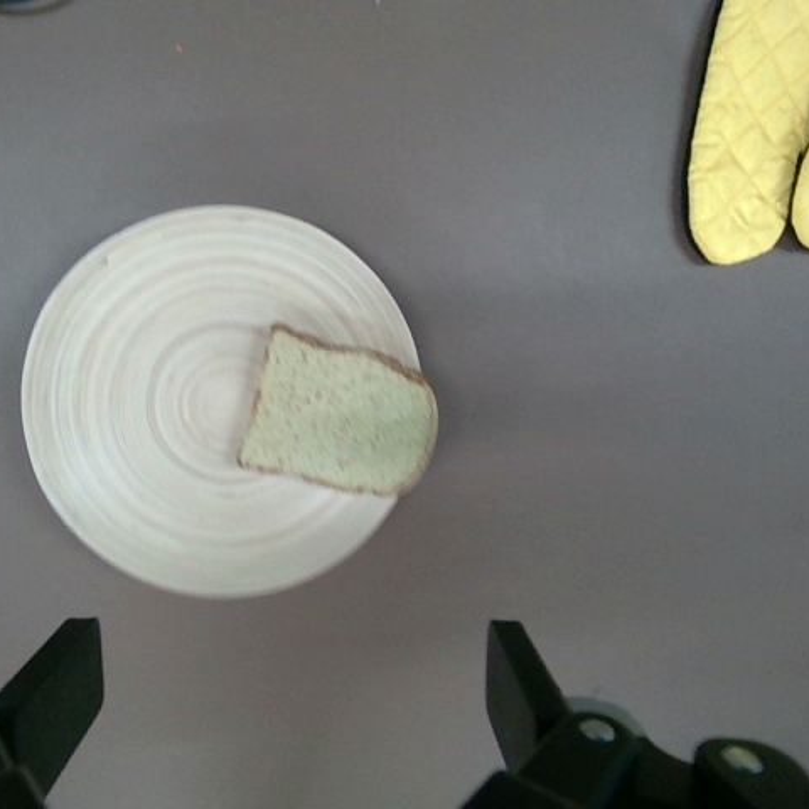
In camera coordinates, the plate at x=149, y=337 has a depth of 20in.
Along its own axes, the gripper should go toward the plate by 5in left and 3in up.
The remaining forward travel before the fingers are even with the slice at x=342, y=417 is 13in.
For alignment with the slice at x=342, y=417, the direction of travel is right.
